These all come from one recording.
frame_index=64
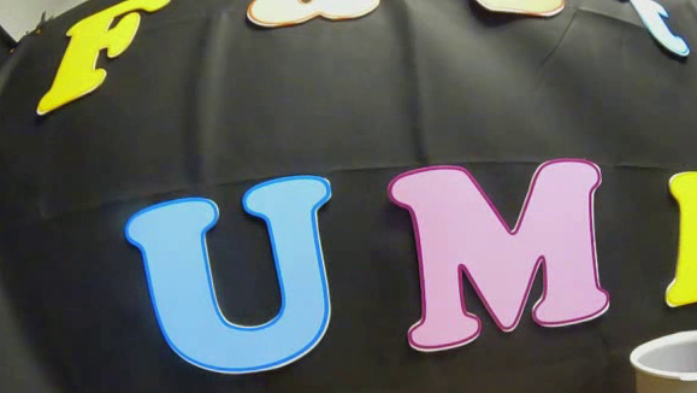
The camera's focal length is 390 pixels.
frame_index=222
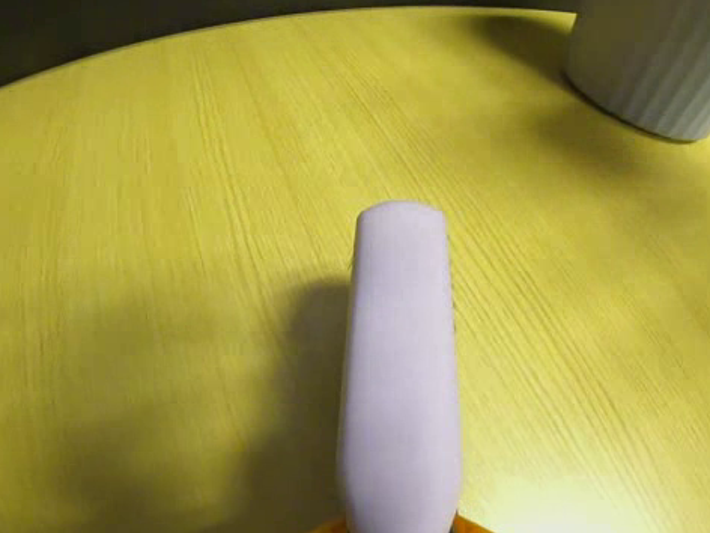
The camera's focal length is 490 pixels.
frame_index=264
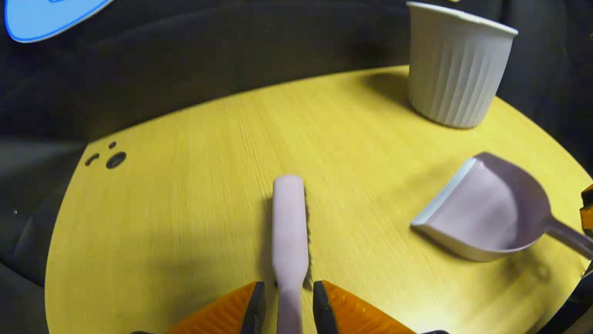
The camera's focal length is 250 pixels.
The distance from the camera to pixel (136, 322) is 176 millimetres.
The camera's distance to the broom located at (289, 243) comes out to 189 millimetres.
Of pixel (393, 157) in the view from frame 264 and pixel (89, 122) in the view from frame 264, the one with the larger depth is pixel (89, 122) in the view from frame 264.
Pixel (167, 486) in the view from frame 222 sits 173 millimetres from the camera.
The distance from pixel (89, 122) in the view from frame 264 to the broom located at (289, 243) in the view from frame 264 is 497 millimetres.
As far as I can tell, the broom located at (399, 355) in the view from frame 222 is 125 millimetres from the camera.
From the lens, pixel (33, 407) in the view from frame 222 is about 188 millimetres away.
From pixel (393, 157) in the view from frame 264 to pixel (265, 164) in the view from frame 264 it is 176 millimetres.
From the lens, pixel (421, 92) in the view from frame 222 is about 332 millimetres away.
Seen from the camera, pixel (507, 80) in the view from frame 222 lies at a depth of 354 millimetres.
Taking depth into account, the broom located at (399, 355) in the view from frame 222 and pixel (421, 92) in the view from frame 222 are 272 millimetres apart.
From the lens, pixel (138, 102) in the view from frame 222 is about 320 millimetres away.
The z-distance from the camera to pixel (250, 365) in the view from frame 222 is 207 millimetres.
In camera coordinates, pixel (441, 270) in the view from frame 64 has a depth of 520 millimetres.
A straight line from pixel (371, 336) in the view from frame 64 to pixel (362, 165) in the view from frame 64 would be 276 millimetres long.
